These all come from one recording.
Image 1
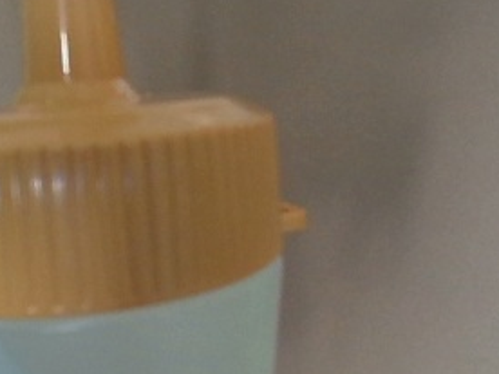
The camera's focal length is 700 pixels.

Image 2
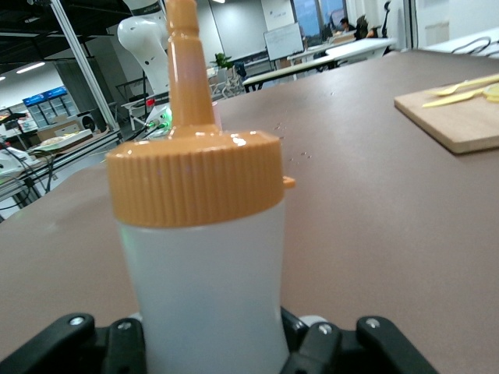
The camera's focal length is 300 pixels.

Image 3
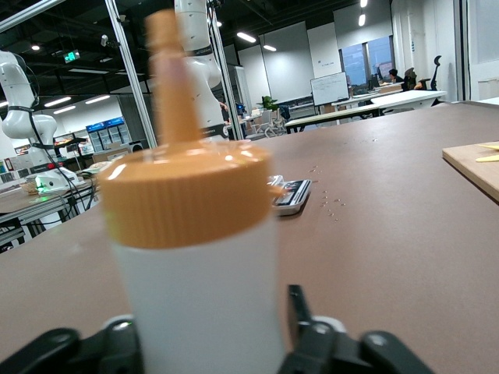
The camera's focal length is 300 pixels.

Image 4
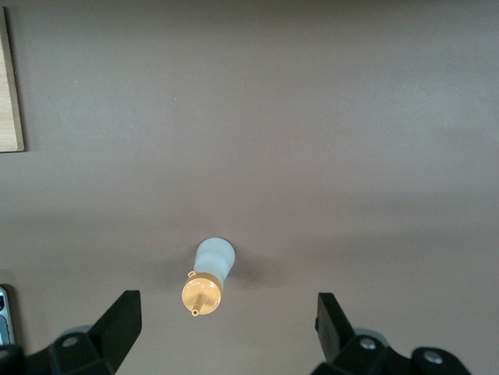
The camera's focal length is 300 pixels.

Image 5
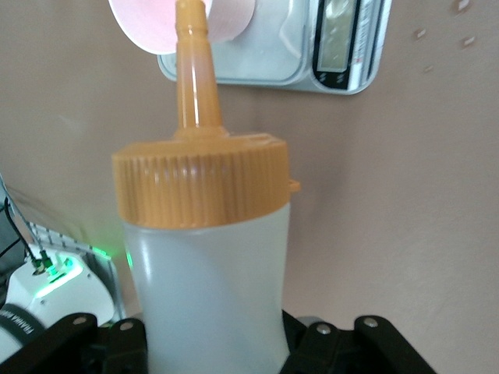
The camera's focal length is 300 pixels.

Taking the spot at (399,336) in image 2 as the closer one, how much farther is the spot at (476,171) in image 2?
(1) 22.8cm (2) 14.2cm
(1) 22.8cm
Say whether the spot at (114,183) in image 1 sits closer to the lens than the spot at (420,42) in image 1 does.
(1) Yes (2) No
(1) Yes
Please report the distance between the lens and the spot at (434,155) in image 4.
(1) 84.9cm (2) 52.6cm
(2) 52.6cm
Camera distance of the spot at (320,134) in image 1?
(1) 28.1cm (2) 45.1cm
(1) 28.1cm
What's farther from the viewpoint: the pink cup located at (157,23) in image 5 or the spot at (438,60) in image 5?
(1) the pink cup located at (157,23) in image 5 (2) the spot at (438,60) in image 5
(2) the spot at (438,60) in image 5
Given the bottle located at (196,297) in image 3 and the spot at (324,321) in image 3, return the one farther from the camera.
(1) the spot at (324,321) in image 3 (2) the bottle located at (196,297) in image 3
(1) the spot at (324,321) in image 3
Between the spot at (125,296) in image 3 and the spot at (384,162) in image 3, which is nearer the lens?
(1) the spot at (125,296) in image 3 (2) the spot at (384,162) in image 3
(1) the spot at (125,296) in image 3
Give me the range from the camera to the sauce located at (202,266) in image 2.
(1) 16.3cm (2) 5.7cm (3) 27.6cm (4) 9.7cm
(4) 9.7cm
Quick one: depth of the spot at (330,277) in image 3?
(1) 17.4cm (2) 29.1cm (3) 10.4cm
(2) 29.1cm
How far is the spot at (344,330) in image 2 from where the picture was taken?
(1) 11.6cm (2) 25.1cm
(1) 11.6cm
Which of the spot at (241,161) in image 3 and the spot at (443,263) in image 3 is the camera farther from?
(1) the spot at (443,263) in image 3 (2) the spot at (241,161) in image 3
(1) the spot at (443,263) in image 3
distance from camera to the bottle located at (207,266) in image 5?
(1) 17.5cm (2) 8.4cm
(2) 8.4cm
